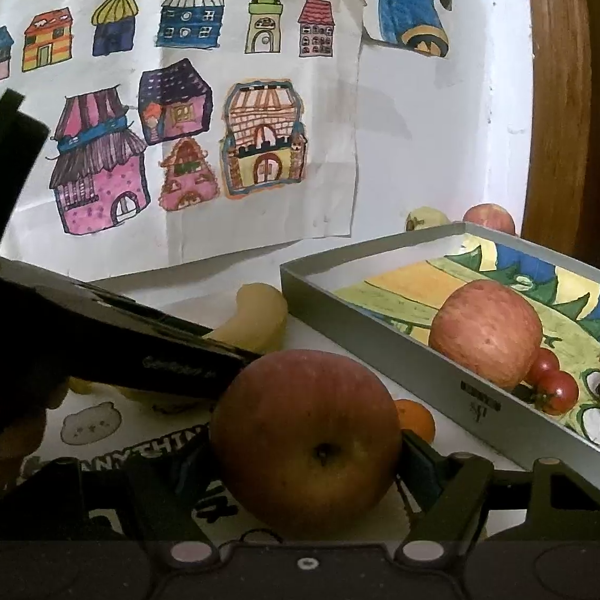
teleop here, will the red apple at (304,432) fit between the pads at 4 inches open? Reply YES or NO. YES
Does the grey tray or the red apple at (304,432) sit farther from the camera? the grey tray
